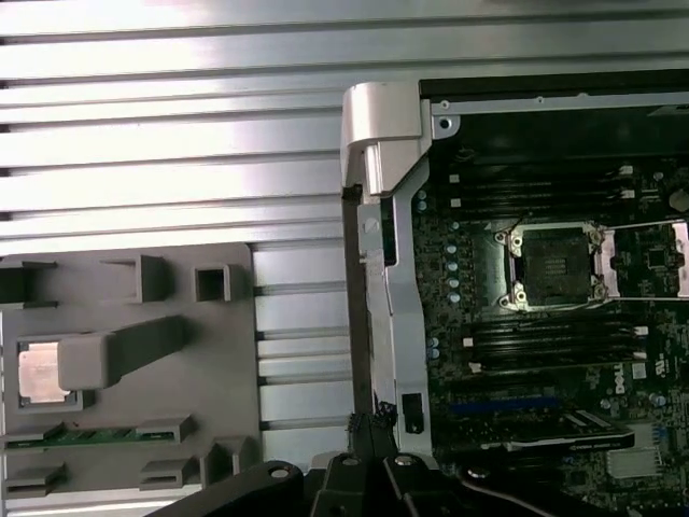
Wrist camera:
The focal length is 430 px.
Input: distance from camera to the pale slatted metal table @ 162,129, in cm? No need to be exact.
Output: about 38 cm
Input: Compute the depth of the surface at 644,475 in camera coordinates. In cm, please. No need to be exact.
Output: about 36 cm
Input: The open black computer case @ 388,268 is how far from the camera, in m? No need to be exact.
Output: about 0.23 m
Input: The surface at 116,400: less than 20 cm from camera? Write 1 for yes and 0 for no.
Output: 0
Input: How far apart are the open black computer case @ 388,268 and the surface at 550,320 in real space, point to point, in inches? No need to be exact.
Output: about 8 in
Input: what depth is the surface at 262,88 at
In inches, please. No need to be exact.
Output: about 15 in
